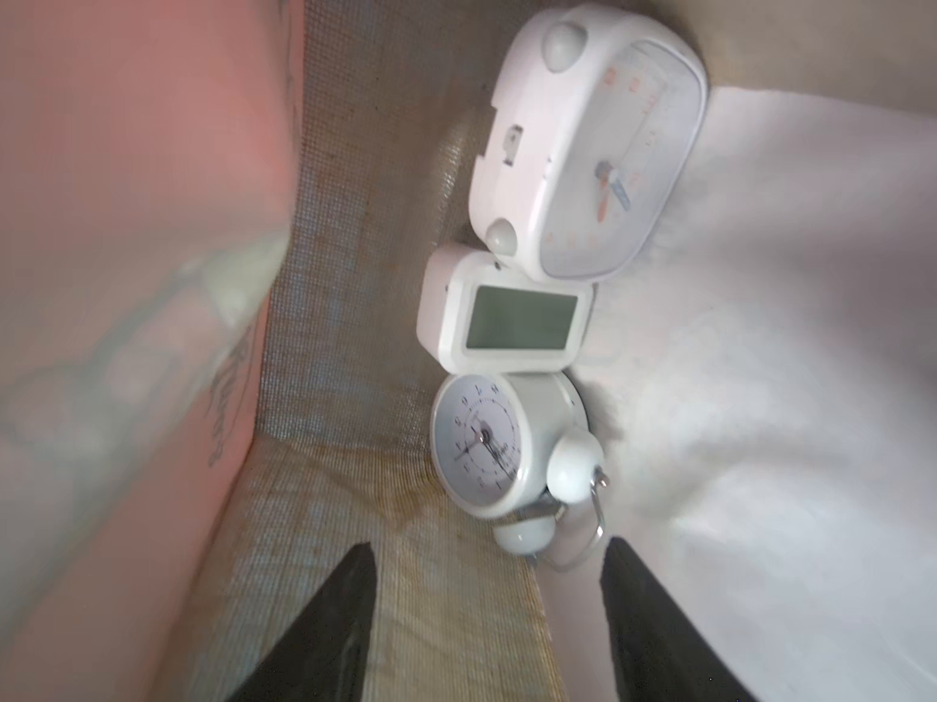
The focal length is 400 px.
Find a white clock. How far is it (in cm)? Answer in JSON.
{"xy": [598, 96], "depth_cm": 13.4}
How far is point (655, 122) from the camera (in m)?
0.150
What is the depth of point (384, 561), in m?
0.195
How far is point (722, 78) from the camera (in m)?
0.150
